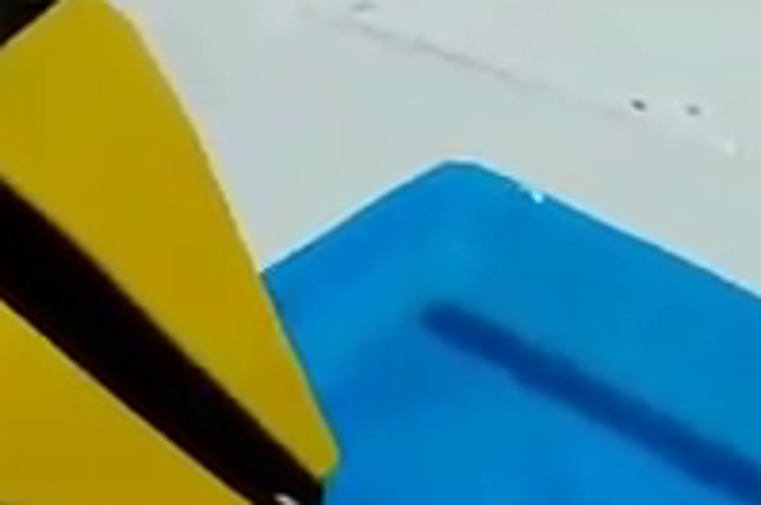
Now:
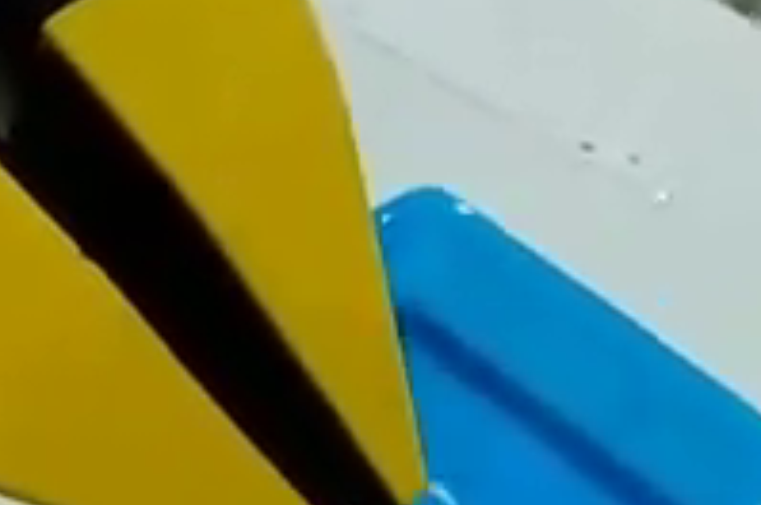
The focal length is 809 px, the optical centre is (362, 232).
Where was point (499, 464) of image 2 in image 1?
[591, 472]
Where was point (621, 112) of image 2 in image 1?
[671, 68]
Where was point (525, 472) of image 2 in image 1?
[624, 476]
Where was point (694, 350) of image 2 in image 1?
out of view
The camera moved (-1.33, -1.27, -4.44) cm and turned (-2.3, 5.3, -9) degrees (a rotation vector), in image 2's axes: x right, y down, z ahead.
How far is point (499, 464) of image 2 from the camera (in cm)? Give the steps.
Match in image 1: (591, 472)
Lens distortion: too large to triangulate
Depth ≈ 27.5 cm
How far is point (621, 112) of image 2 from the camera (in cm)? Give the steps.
Match in image 1: (671, 68)
Lens distortion: too large to triangulate
Depth ≈ 55.4 cm
